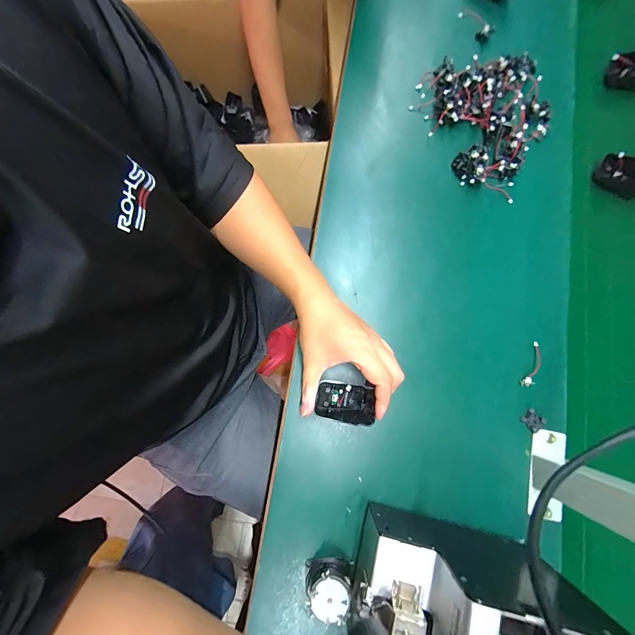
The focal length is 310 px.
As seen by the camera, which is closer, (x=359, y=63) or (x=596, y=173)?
(x=596, y=173)

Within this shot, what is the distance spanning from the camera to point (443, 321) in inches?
17.14

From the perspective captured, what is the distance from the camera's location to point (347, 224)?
44.5 cm

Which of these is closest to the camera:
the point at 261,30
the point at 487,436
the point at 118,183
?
the point at 118,183

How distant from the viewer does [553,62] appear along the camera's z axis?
496 millimetres

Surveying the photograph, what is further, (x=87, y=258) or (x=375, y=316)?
(x=375, y=316)

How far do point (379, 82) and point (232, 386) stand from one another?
1.742 ft

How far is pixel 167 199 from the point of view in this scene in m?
0.277

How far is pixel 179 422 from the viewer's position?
423 millimetres

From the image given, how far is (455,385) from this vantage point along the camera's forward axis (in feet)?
1.401

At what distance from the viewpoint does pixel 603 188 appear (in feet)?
1.425

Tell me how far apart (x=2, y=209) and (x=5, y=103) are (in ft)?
0.182

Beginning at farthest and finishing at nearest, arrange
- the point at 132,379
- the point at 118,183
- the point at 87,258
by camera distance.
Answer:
1. the point at 132,379
2. the point at 118,183
3. the point at 87,258

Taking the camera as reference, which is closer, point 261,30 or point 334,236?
point 334,236

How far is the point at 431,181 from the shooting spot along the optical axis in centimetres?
43.6

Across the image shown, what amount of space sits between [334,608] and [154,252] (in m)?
0.401

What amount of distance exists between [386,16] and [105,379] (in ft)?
2.172

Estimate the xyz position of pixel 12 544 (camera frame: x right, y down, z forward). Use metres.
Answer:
(-0.219, 0.163, 0.223)

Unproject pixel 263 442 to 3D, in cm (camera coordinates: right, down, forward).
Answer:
(-9.0, 20.8, 51.6)

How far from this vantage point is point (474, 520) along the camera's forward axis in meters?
0.361

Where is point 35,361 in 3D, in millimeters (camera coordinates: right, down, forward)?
(-177, 27, 194)

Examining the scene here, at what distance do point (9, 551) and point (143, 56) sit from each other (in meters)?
0.387

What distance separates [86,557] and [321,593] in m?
0.231
